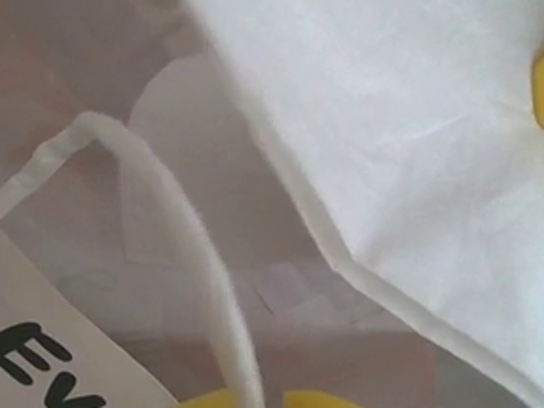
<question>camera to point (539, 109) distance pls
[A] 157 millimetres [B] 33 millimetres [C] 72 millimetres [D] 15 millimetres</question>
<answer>A</answer>
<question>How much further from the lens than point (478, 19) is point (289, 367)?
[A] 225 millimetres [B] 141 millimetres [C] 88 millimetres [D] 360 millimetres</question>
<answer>B</answer>
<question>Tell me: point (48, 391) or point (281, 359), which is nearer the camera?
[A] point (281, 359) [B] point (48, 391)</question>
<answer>B</answer>
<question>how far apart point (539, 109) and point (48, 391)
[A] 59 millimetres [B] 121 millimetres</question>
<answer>B</answer>
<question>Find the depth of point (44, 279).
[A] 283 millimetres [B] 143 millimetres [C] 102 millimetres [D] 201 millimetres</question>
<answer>B</answer>
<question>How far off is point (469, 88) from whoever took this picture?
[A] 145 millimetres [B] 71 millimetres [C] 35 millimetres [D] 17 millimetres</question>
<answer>A</answer>
